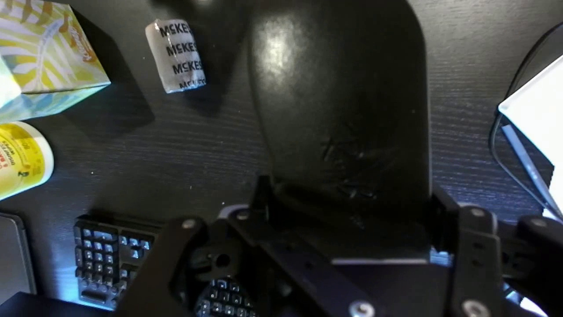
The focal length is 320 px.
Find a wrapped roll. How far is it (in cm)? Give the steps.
Pixel: (175, 54)
Endpoints: (155, 61), (196, 47)
Span in pixels = √((196 − 155)² + (61 − 47)²) = 43 px
True span ≈ 5.0 cm
Distance = focal length × true span / span in pixels = 320 × 5.0 / 43 = 37.2 cm
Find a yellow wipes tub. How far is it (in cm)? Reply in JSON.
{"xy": [22, 161], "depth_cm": 45.6}
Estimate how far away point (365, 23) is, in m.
0.120
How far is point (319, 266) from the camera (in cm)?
8.5
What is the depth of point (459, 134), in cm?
36.7
